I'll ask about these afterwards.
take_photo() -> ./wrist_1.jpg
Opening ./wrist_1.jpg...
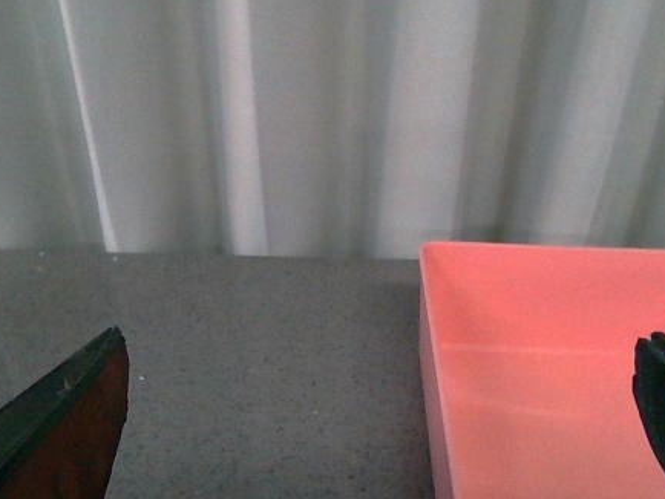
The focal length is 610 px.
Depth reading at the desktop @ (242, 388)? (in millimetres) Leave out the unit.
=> 511
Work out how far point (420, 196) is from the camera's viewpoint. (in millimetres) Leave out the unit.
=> 643
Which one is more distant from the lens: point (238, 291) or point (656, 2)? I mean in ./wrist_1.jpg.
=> point (238, 291)
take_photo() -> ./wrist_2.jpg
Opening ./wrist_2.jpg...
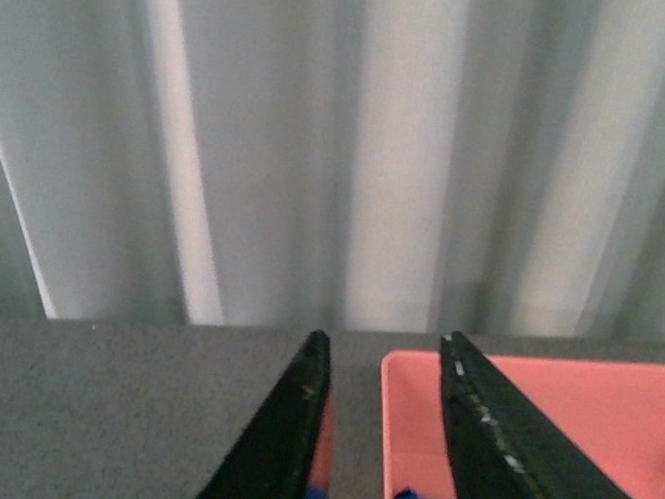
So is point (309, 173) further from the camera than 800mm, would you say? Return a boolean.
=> false
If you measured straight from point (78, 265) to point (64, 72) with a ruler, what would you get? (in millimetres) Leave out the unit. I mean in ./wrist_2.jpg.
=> 193
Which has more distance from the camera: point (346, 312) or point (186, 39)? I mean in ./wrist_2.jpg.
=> point (346, 312)
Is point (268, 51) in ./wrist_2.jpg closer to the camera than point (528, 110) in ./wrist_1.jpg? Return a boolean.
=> true
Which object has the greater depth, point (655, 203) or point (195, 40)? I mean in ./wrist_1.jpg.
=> point (655, 203)
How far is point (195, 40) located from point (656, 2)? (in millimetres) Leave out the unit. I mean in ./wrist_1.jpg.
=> 429
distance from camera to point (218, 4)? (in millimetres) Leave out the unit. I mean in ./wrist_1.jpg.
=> 533
